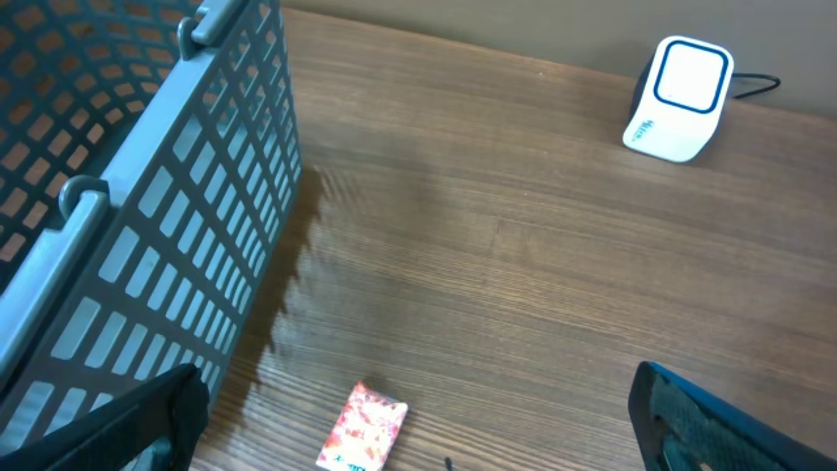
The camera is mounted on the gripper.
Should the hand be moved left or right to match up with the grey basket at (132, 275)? Left
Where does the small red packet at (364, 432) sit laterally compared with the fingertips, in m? Left: 0.045 meters
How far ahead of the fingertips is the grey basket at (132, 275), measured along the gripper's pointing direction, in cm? 10.7 centimeters
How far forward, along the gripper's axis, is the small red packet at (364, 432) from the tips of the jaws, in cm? 17.2 centimeters
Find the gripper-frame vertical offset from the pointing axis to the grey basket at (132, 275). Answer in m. Down: 0.037 meters
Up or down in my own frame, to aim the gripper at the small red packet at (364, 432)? Down
